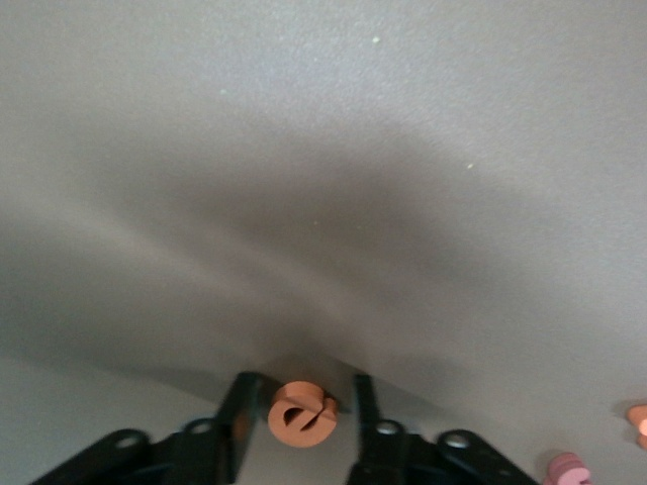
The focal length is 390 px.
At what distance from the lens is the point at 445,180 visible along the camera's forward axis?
130 mm

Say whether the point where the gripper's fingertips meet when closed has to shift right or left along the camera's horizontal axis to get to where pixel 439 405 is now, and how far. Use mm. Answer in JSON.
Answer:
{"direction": "right", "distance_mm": 55}

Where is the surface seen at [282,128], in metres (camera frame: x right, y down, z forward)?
(-0.014, -0.038, 0.126)

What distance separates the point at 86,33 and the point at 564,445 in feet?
0.76

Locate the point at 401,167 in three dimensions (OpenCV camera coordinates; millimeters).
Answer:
(25, -26, 129)

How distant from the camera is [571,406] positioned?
0.15 m

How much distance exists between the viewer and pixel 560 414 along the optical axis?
0.512ft

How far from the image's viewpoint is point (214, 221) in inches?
5.34

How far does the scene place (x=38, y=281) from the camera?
5.65 inches

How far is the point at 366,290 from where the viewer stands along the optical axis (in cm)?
14.2

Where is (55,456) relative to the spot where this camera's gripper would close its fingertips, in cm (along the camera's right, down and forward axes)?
(-10.7, 2.8, 0.3)

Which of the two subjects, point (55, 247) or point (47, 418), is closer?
point (55, 247)

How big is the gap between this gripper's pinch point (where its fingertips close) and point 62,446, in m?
0.10

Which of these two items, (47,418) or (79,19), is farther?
(47,418)

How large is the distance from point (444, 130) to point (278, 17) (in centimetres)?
6.2

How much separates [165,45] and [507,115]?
109mm

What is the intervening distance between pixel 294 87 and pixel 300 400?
112 mm

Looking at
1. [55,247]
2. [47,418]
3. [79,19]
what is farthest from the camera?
[47,418]

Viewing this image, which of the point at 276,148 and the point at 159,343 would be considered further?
the point at 159,343

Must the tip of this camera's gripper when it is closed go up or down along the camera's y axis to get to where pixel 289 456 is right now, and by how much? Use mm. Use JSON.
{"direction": "down", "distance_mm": 27}

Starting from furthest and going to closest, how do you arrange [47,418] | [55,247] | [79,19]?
1. [47,418]
2. [55,247]
3. [79,19]

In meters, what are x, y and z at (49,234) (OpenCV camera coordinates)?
(-0.099, -0.004, 0.138)

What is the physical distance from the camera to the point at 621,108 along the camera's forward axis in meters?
0.12

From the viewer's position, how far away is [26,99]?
0.12 metres

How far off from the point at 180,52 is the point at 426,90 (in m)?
0.08

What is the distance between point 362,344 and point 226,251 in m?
0.06

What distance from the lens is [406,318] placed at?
145 mm
